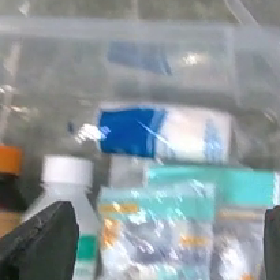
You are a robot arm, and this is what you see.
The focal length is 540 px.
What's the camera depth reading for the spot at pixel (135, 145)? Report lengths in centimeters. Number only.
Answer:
31.9
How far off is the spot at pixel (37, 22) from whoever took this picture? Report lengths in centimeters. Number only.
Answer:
24.7
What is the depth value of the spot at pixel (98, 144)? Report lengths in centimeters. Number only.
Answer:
32.5
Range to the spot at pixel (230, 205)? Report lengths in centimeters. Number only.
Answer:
30.6
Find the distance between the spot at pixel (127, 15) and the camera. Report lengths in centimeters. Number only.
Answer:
36.6
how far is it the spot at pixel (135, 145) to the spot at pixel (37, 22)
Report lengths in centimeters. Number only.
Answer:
10.1
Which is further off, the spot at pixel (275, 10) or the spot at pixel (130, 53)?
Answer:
spot at pixel (275, 10)
